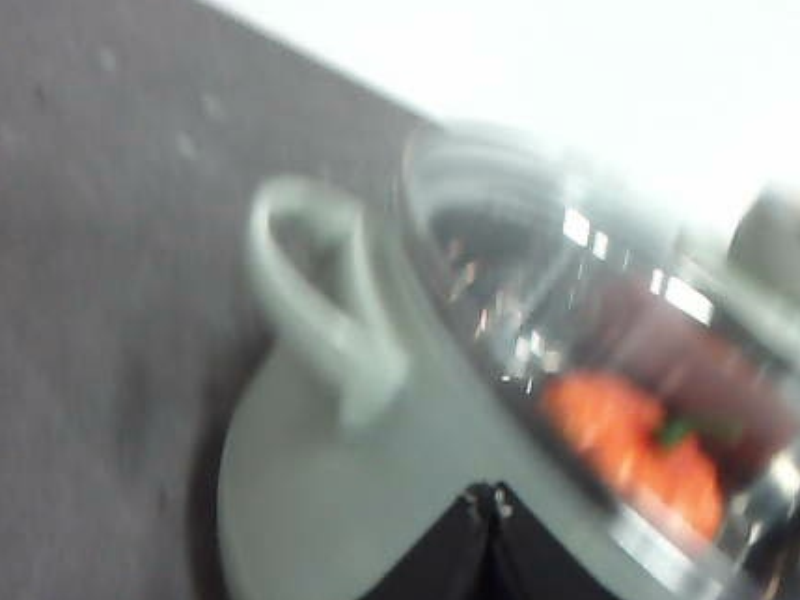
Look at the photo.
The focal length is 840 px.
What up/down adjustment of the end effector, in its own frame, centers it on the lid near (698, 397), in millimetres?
69 down
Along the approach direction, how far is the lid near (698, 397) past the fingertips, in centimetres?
19.5
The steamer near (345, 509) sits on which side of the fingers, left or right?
left
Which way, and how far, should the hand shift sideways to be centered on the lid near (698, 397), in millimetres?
84 to the right
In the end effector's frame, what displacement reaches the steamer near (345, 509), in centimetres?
3.7 to the left, then 4.8 down, then 7.8 forward
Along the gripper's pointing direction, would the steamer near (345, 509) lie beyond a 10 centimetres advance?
no
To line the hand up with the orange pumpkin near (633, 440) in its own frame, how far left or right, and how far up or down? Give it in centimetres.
5.2 to the right, then 6.8 down
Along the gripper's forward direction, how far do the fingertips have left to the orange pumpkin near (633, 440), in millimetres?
155
